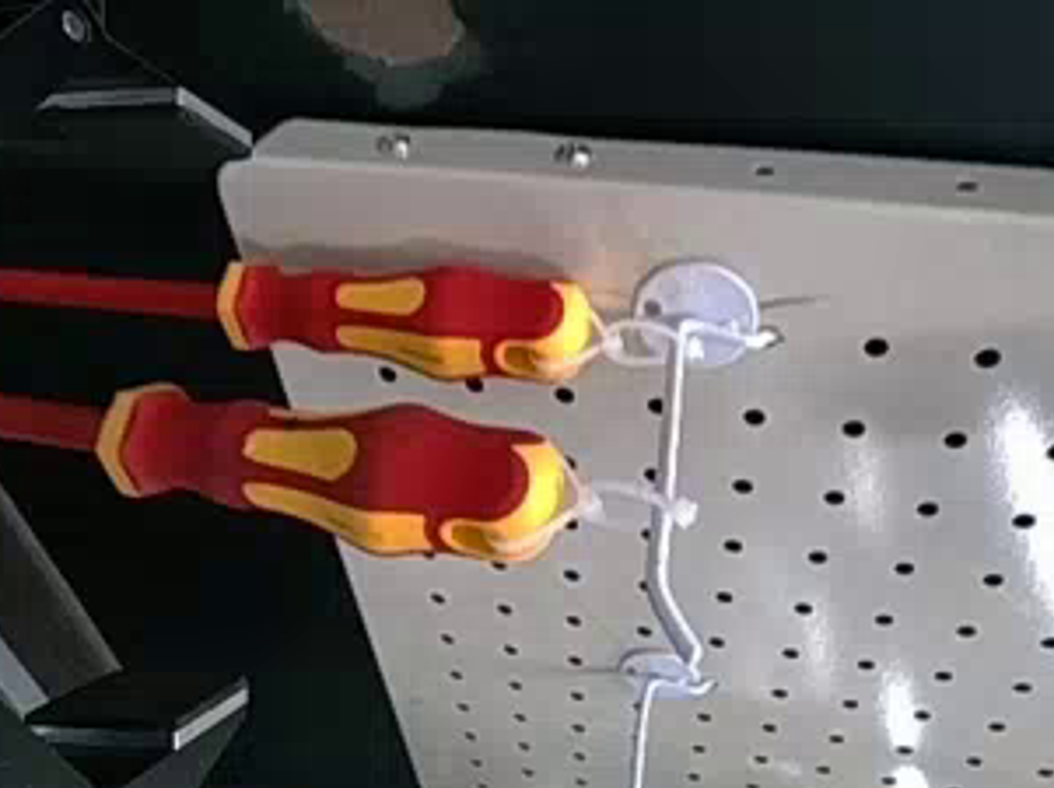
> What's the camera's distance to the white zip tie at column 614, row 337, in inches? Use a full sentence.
The camera is separated from the white zip tie at column 614, row 337 by 7.8 in.
